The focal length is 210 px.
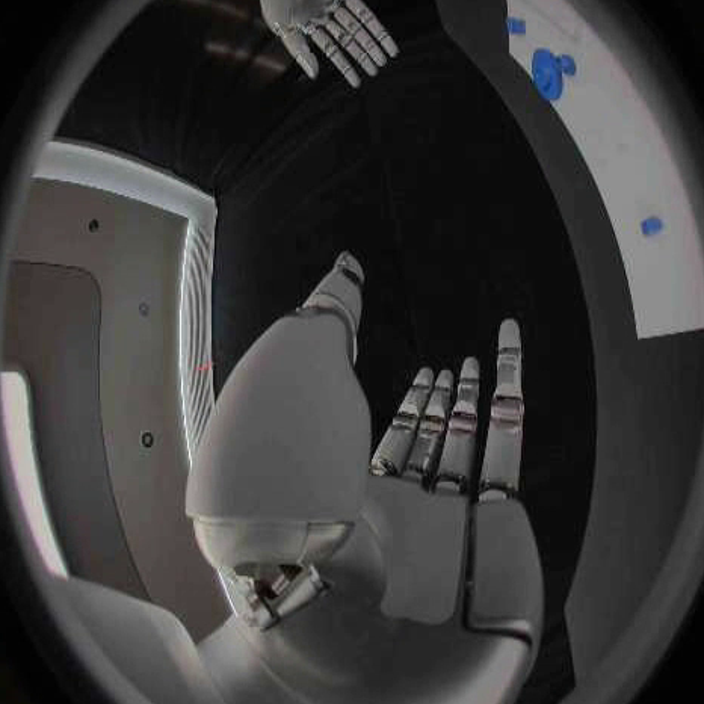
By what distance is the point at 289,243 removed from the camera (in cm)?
81.6

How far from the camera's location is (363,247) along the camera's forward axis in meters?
0.632

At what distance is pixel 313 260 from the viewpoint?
741 mm

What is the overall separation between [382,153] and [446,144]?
223 millimetres

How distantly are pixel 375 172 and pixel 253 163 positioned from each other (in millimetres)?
1015

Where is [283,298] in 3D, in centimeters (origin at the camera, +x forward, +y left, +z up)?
(81.0, 28.4, 17.8)

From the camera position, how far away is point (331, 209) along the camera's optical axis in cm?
70.8

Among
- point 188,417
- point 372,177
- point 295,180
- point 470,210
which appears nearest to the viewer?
point 470,210

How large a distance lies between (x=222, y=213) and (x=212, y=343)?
79.6 cm

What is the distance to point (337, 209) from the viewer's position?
69.5 centimetres

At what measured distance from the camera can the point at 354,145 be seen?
666mm

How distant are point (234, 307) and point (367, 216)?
0.813 meters

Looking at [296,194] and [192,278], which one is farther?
[192,278]

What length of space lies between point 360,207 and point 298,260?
0.979 feet

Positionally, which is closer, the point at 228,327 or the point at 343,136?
the point at 343,136

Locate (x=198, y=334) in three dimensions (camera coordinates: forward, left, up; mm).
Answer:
(1125, 1004, 94)

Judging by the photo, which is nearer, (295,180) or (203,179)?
(295,180)

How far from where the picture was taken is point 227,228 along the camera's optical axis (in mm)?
1165

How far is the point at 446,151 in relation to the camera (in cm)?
47.7

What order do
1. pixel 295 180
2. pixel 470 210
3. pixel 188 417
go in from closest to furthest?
1. pixel 470 210
2. pixel 295 180
3. pixel 188 417

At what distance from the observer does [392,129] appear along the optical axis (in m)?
0.573

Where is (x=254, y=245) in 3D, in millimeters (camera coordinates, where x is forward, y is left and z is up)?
(958, 515, 449)

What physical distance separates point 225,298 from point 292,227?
23.24 inches
